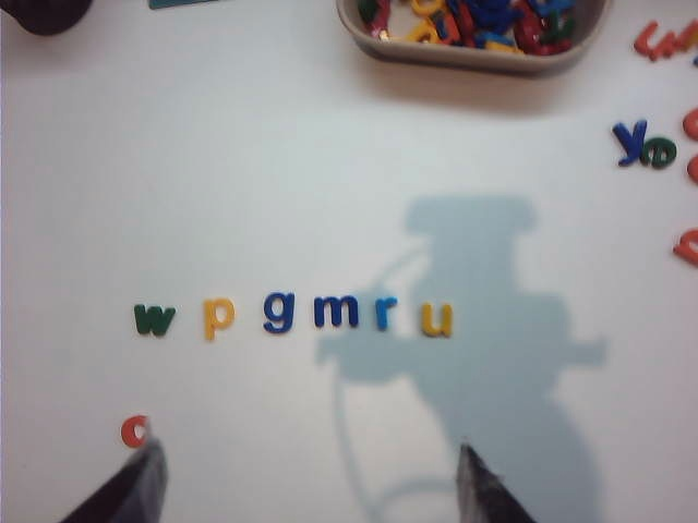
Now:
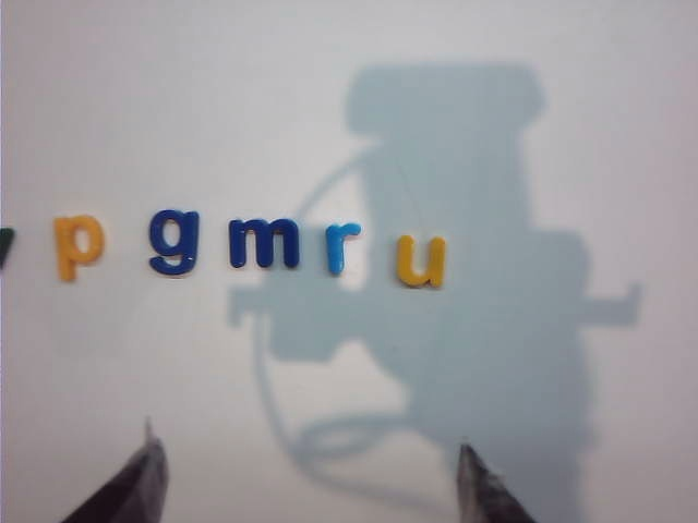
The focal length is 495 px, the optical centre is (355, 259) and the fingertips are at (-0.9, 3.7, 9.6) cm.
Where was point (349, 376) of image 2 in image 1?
[394, 398]
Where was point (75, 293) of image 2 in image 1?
[213, 348]
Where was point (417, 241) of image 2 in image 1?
[434, 307]
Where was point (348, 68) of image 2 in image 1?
[402, 199]
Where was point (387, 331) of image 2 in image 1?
[417, 366]
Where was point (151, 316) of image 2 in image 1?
[261, 362]
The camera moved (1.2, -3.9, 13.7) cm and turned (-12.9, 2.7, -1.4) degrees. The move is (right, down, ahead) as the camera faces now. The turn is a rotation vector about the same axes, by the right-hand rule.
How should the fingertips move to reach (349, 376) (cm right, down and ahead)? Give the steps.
Same point in image 1: (394, 398)
Lens distortion: small
Corrected for the turn = (394, 398) rotated by (12.9, -2.7, 1.4) degrees = (368, 283)
Disparity in y = 283 − 376 = -93 px
Pixels from centre = 283 − 259 = 24 px
Depth = (focal length × move down − pixels from centre × move ahead) / disparity = (495 × (-3.9) − 24 × 13.7) / (-93) = (-1930.5 − 328.8) / (-93) = -2259.3 / (-93) = 24.3 cm
Right of the camera = (x − centre x) × depth / focal length = (349 − 355) × 24.3 / 495 = -0.3 cm
Down from the camera = (y − centre y) × depth / focal length = (376 − 259) × 24.3 / 495 = 5.7 cm
Offset = (right, down, depth) − fingertips = (-0.3, 5.7, 24.3) − (-0.9, 3.7, 9.6) = (0.6, 2.0, 14.7) cm
Between the fingers? no
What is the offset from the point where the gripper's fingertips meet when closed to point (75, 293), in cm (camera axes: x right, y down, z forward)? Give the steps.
Same point in image 1: (213, 348)
Lens distortion: small
Corrected for the turn = (213, 348) rotated by (12.9, -2.7, 1.4) degrees = (189, 232)
Disparity in x = 189 − 75 = 114 px
Pixels from centre = 189 − 355 = -166 px
Depth = (focal length × move right − pixels from centre × move ahead) / disparity = (495 × 1.2 − (-166) × 13.7) / 114 = (594 − (-2274.2)) / 114 = 2868.2 / 114 = 25.2 cm
Right of the camera = (x − centre x) × depth / focal length = (75 − 355) × 25.2 / 495 = -14.3 cm
Down from the camera = (y − centre y) × depth / focal length = (293 − 259) × 25.2 / 495 = 1.7 cm
Offset = (right, down, depth) − fingertips = (-14.3, 1.7, 25.2) − (-0.9, 3.7, 9.6) = (-13.4, -2.0, 15.6) cm
Between the fingers? no
